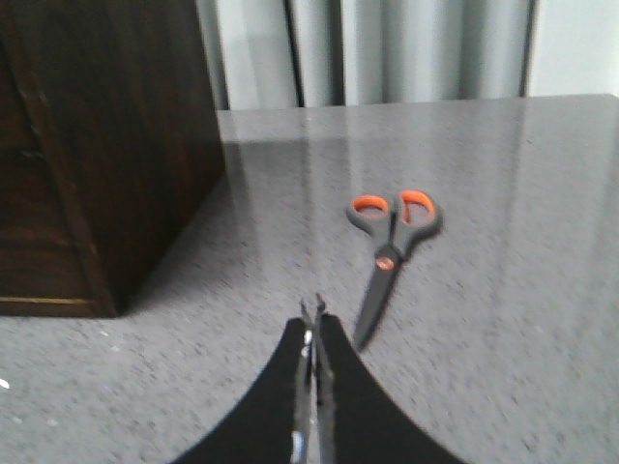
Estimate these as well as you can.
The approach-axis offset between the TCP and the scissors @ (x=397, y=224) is 25.4 centimetres.
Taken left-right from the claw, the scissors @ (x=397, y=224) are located 7.0 centimetres right.
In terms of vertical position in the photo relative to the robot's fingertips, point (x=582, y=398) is further down.
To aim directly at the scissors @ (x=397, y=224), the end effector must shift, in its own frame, down.
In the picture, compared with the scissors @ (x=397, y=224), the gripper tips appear lower.
